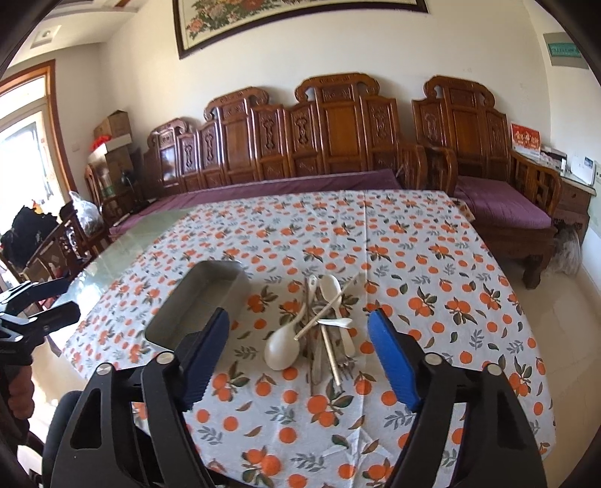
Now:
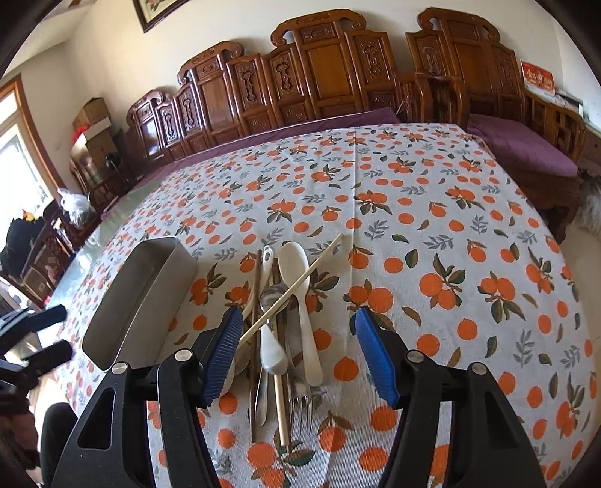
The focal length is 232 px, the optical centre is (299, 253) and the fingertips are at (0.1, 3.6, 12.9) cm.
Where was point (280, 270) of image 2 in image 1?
[321, 292]
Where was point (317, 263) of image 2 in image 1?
[344, 289]
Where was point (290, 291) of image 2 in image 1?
[329, 305]
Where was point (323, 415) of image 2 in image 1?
[356, 373]
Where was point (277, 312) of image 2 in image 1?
[323, 316]
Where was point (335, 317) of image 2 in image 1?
[358, 320]
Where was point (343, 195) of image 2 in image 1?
[358, 246]
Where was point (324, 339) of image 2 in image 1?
[352, 331]
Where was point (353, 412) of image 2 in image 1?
[374, 371]
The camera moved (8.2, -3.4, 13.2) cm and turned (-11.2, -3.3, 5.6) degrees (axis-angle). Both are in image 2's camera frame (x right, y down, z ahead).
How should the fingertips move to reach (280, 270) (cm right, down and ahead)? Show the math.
In image 1: (321, 292)
Lens distortion: small
Corrected for the turn = (321, 292) rotated by (11.2, 3.3, -5.6) degrees = (336, 243)
Parallax in x = 336 - 280 = 56 px
Pixels from centre = 336 - 299 = 37 px
Depth = (focal length * move right - pixels from centre * move ahead) / parallax = (232 * 8.2 - 37 * 13.2) / 56 = (1902.4 - 488.4) / 56 = 1414 / 56 = 25.2 cm
Right of the camera = (x - centre x) * depth / focal length = (280 - 299) * 25.2 / 232 = -2.1 cm
Down from the camera = (y - centre y) * depth / focal length = (270 - 253) * 25.2 / 232 = 1.8 cm
From the fingertips = (right, down, depth) - fingertips = (-2.1, 1.8, 25.2) - (0.1, 3.6, 12.9) = (-2.2, -1.8, 12.3) cm
Between the fingers? no
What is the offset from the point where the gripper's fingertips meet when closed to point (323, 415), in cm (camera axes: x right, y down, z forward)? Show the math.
In image 1: (356, 373)
Lens distortion: too large to triangulate
Depth ≈ 14.8 cm
Right of the camera ≈ 1.9 cm
Down from the camera ≈ 12.7 cm
From the fingertips = (right, down, depth) - fingertips = (1.9, 12.7, 14.8) - (0.1, 3.6, 12.9) = (1.8, 9.1, 1.9) cm
Between the fingers? no
